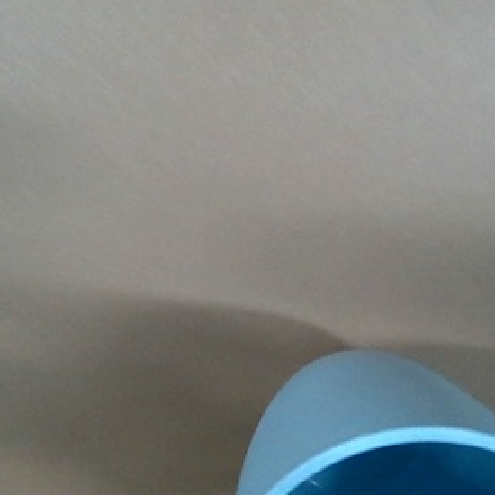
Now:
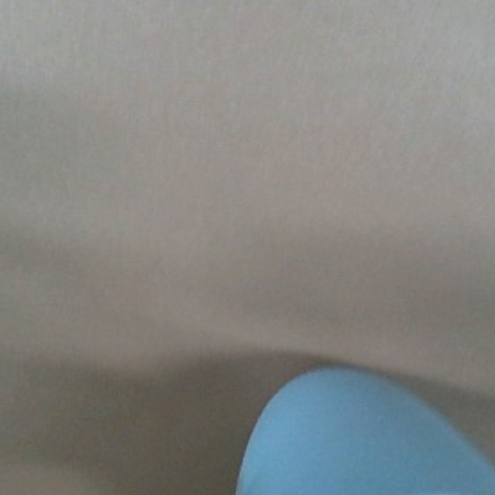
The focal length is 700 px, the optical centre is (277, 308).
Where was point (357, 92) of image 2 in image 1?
[452, 212]
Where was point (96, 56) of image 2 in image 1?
[226, 195]
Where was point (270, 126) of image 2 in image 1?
[377, 245]
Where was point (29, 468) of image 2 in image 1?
out of view
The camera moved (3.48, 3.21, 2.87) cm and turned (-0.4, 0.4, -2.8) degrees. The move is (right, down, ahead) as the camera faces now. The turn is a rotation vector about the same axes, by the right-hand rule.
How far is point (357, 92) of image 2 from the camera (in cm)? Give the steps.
In image 1: (452, 212)
Lens distortion: small
Without the rotation = (452, 212) rotated by (0.4, -0.4, 2.8) degrees = (452, 216)
Disparity in y = 216 - 92 = 124 px
Pixels from centre = 216 - 308 = -92 px
Depth = (focal length * move down - pixels from centre * move ahead) / disparity = (700 * 3.21 - (-92) * 2.87) / 124 = (2247 - (-264.04)) / 124 = 2511.04 / 124 = 20.3 cm
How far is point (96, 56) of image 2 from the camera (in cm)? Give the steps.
In image 1: (226, 195)
Lens distortion: small
Without the rotation = (226, 195) rotated by (0.4, -0.4, 2.8) degrees = (227, 187)
Disparity in x = 227 - 96 = 131 px
Pixels from centre = 227 - 277 = -50 px
Depth = (focal length * move right - pixels from centre * move ahead) / disparity = (700 * 3.48 - (-50) * 2.87) / 131 = (2436 - (-143.5)) / 131 = 2579.5 / 131 = 19.7 cm
